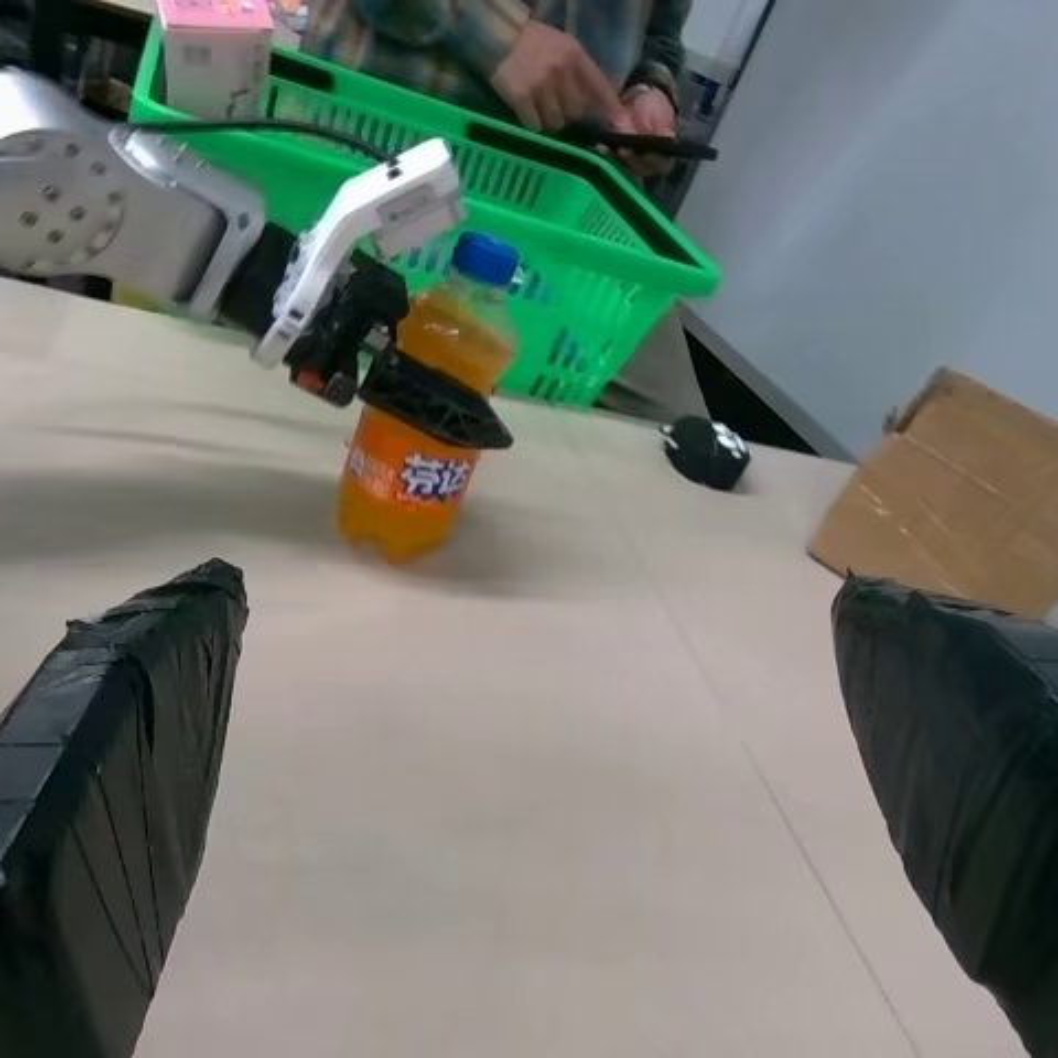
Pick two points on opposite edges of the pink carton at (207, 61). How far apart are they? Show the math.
Physical size ≈ 6.0 cm
Endpoints: (164, 61), (270, 61)
Apparent size = 270 − 164 = 106 px
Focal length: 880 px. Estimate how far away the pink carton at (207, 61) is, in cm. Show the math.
Depth = focal length × physical size / apparent size = 880 × 6.0 / 106 = 49.8 cm
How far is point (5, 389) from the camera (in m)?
0.455
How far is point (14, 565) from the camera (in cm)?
34.9
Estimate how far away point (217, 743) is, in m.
0.095
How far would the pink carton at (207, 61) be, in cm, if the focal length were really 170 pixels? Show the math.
Depth = focal length × physical size / apparent size = 170 × 6.0 / 106 = 9.6 cm
